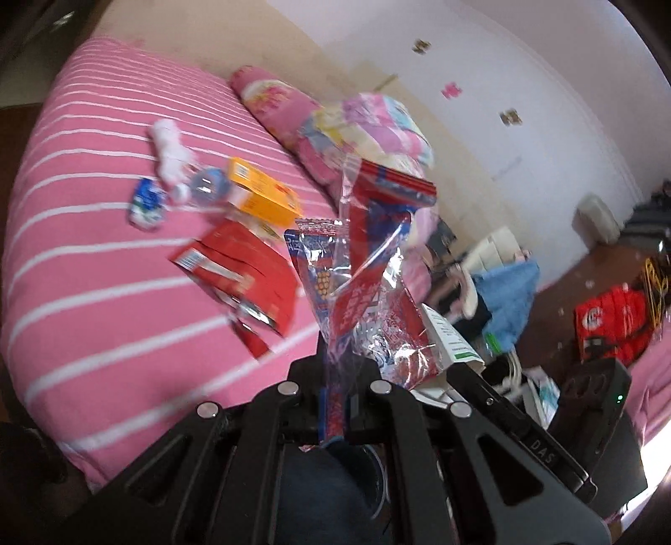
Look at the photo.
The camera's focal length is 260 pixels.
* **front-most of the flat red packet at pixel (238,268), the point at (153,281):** point at (153,281)
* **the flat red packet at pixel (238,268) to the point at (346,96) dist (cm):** 231.4
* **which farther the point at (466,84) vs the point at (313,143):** point at (466,84)
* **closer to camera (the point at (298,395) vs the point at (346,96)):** point at (298,395)
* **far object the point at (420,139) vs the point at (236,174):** point at (420,139)
